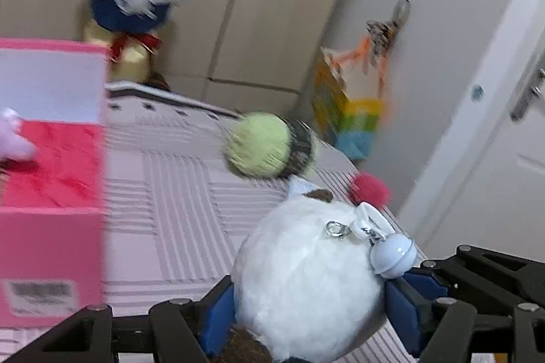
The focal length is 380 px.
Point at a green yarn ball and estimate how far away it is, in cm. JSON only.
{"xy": [264, 146], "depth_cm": 43.1}
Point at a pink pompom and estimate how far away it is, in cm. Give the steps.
Location: (370, 189)
Endpoints: (350, 185), (390, 197)
Apparent span = √((390 - 350)² + (197 - 185)²) = 42 px
True span ≈ 5.8 cm
Depth = focal length · true span / apparent span = 380 · 5.8 / 42 = 52.5 cm
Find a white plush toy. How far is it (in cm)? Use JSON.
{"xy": [307, 288], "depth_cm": 13.8}
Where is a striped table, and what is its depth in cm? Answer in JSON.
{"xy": [165, 207], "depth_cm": 36.8}
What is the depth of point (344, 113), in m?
0.90
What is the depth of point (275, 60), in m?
1.22
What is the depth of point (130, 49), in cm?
77.9
